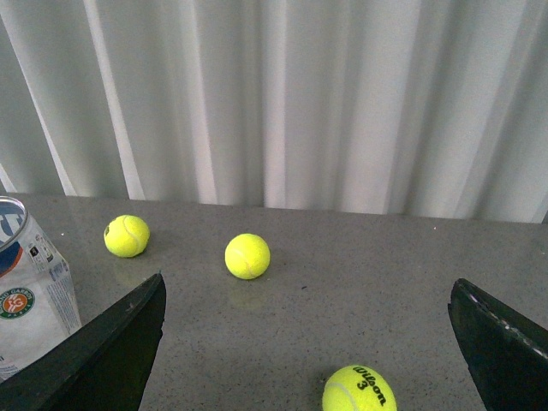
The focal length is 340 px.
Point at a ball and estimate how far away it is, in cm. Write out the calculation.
Location: (356, 389)
Edges: (324, 387), (390, 387)
Size in pixels = 390 − 324 = 66 px
Real size ≈ 6.0 cm
Depth = focal length × real size ÷ size in pixels = 340 × 6.0 ÷ 66 = 30.9 cm
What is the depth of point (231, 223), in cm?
66.1
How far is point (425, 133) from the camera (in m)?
0.644
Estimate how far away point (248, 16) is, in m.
0.552
